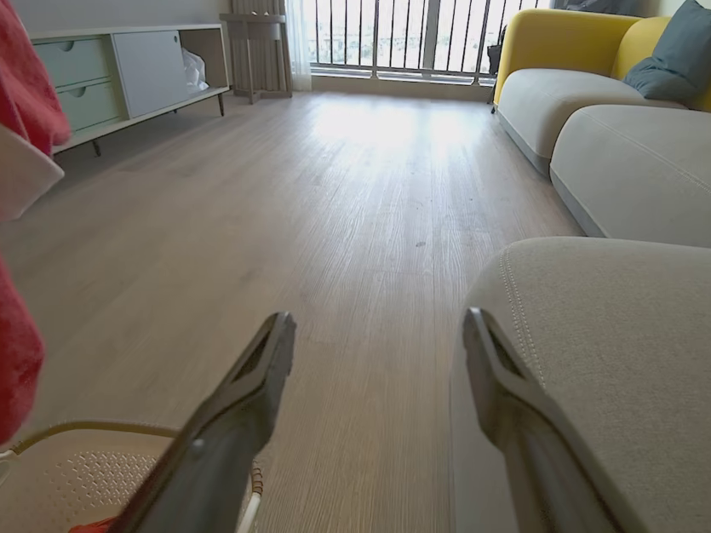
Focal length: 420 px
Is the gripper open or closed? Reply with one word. Open
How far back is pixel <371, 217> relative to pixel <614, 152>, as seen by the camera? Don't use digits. Thirty-one centimetres.
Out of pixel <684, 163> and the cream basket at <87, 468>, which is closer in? The cream basket at <87, 468>.
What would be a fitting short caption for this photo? Robot gripper in a bright living room
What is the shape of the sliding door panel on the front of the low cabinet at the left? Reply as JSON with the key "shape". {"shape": "rectangular"}
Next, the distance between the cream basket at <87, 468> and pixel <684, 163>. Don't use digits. One hundred ten centimetres.
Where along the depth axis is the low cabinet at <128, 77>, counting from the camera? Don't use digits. One hundred sixty-one centimetres.
